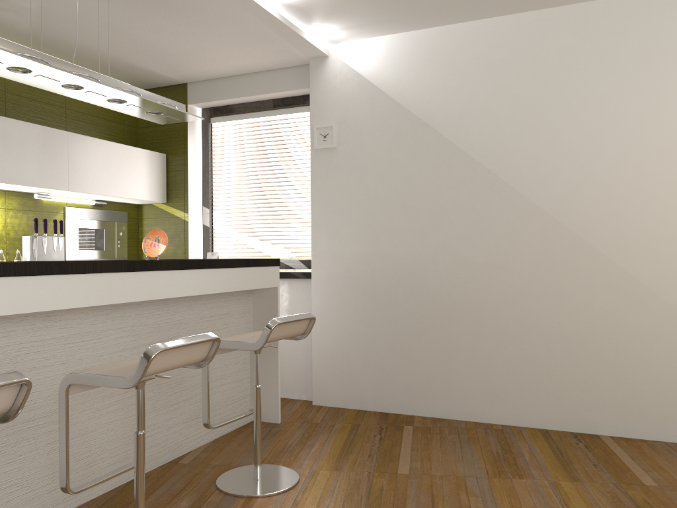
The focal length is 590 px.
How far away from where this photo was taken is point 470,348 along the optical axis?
4.04 meters

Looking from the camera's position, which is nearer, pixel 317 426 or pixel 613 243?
pixel 613 243

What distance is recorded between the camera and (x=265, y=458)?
10.9 feet

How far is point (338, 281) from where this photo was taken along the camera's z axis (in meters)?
4.43

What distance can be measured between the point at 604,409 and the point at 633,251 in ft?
3.31

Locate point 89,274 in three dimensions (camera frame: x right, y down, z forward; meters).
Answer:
(-1.07, 0.09, 2.53)

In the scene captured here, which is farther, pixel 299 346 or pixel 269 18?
pixel 299 346

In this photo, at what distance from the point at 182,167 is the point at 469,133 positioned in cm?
253

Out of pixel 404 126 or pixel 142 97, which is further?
pixel 404 126

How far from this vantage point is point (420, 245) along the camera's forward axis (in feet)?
13.7

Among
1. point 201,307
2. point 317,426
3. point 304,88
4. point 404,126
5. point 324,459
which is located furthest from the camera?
point 304,88

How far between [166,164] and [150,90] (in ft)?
2.29

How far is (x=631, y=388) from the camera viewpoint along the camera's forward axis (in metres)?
3.64

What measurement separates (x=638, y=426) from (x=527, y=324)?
0.89 m

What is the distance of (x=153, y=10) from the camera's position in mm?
3604

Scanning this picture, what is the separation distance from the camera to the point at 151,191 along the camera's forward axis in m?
5.03

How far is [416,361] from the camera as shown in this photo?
419 cm

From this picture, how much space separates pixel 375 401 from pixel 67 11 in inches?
130

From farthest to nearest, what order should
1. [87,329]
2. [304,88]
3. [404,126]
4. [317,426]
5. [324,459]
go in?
[304,88] > [404,126] > [317,426] > [324,459] > [87,329]

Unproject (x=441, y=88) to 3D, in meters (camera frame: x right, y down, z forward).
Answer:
(0.73, -1.16, 4.11)

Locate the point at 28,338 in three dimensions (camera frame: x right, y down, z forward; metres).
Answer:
(-1.31, 0.36, 2.48)

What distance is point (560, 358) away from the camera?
3.80 meters

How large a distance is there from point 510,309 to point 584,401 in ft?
2.40
